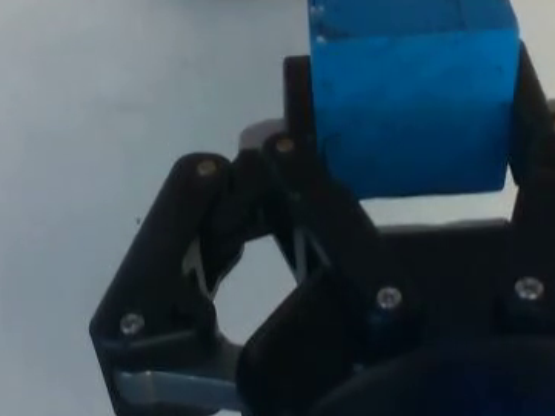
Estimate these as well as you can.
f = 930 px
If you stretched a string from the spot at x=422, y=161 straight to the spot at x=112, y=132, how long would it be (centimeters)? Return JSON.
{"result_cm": 27.5}
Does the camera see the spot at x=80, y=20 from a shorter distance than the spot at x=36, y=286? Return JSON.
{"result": true}
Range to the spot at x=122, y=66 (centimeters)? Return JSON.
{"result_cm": 42.7}
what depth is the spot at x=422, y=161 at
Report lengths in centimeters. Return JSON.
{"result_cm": 19.8}
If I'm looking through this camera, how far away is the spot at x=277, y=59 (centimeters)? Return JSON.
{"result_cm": 42.0}
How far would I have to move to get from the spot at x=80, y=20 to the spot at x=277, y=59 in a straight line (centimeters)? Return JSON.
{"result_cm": 8.8}
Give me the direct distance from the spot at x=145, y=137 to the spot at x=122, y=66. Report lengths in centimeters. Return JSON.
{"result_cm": 3.8}
